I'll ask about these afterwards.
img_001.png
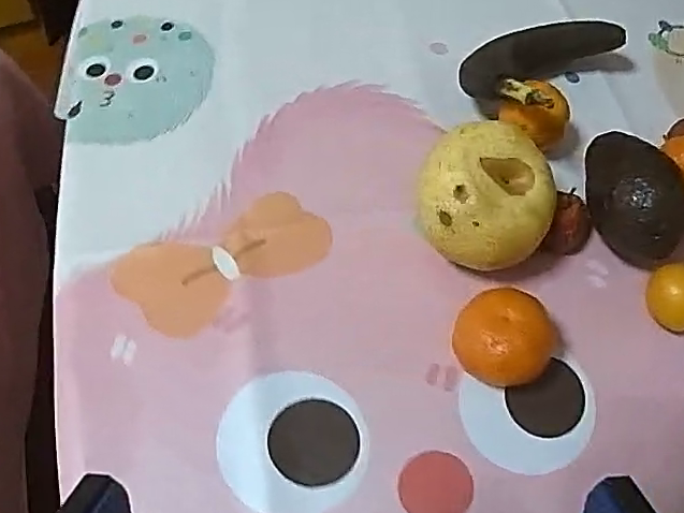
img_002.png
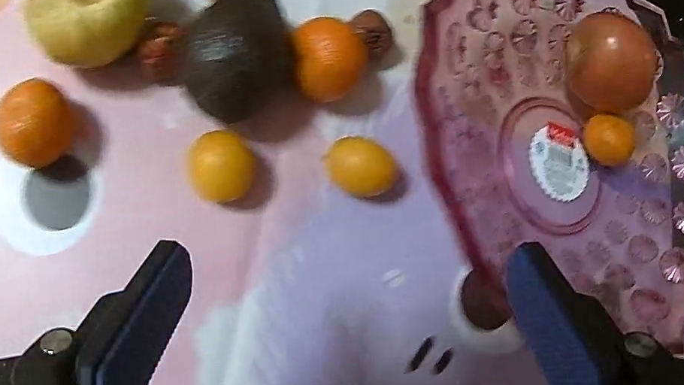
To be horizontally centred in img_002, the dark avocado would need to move right.
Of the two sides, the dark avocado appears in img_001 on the right.
